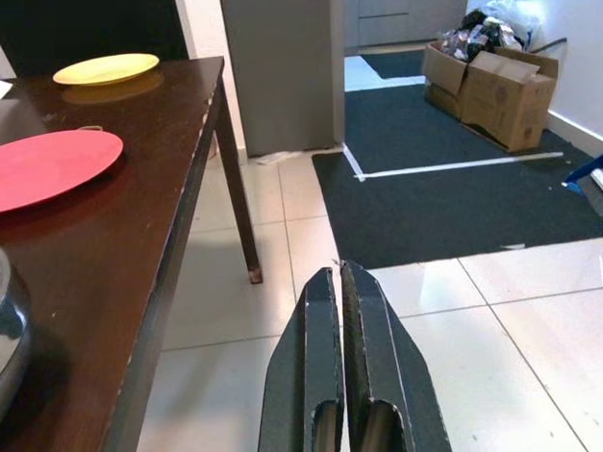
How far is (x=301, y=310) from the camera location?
80mm

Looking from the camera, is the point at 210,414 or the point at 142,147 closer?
the point at 142,147

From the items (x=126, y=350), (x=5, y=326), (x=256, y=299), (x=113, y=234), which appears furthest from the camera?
(x=256, y=299)

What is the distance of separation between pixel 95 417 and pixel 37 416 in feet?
0.105

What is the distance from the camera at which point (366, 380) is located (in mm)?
68

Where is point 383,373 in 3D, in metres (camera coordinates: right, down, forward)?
(0.015, 0.027, 0.070)

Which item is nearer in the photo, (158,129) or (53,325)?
(53,325)

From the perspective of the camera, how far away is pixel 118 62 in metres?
0.882

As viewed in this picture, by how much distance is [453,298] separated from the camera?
111.5 centimetres

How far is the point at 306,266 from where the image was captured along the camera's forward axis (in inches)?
49.93

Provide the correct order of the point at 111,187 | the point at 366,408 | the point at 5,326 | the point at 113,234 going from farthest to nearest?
the point at 111,187 → the point at 113,234 → the point at 5,326 → the point at 366,408

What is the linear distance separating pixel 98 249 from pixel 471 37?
2.143 meters

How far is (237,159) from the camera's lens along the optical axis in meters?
1.001

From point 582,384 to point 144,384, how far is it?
3.306 ft

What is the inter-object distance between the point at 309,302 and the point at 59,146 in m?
0.546

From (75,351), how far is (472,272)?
116.5cm

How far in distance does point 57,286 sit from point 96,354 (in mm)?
90

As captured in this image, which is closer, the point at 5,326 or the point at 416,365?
the point at 416,365

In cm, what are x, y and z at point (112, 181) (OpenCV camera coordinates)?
(-20.7, -4.9, 42.7)

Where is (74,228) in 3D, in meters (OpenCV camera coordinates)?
(-0.208, 0.002, 0.358)

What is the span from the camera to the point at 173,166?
0.446 m

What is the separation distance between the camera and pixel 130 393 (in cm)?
22.9

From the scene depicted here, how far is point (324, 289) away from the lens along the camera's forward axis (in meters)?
0.085
